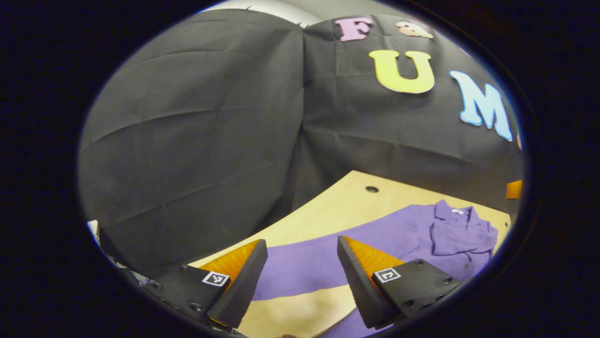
Q1. From this vantage point, how far off is the spot at (x=361, y=246)?
A1. 11.6 centimeters.

Q2. What's the straight distance from the spot at (x=280, y=121) over to the spot at (x=257, y=201)?
A2. 60.1 centimeters.

Q3. Which one is less deep in the scene, the spot at (x=235, y=196) or the spot at (x=257, y=201)?
A3. The spot at (x=235, y=196).

Q4. How far is the spot at (x=219, y=215) from me, looking through this camera?
A4. 73.3 centimeters.

Q5. Say which is more distant from the camera: the spot at (x=298, y=169) or the spot at (x=319, y=100).
A5. The spot at (x=298, y=169).

